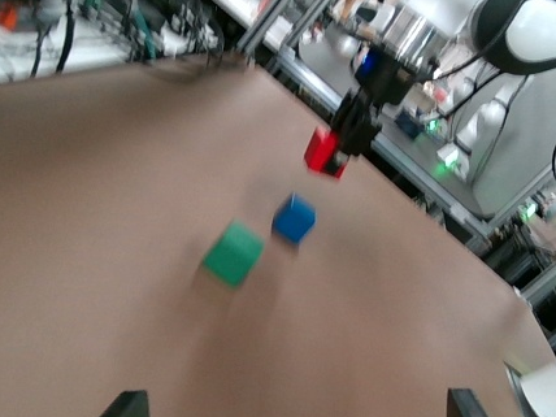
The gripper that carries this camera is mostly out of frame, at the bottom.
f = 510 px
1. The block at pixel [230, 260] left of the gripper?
yes
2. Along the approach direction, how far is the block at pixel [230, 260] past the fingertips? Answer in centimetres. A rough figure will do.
around 41 centimetres
